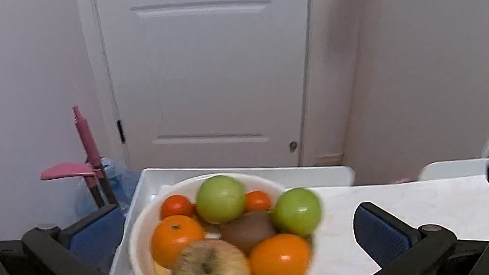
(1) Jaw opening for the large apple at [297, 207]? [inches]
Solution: I'd say 1.9 in.
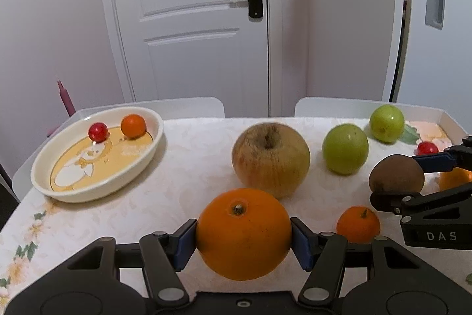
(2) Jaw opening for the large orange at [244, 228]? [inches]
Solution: I'd say 2.0 in.
